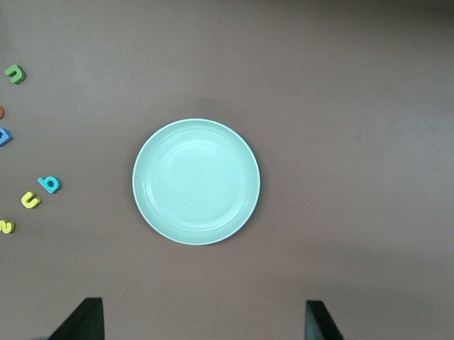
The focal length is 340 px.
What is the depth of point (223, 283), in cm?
57.5
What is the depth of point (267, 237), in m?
0.566
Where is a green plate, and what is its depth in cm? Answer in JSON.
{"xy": [195, 168], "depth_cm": 55.1}
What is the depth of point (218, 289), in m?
0.577
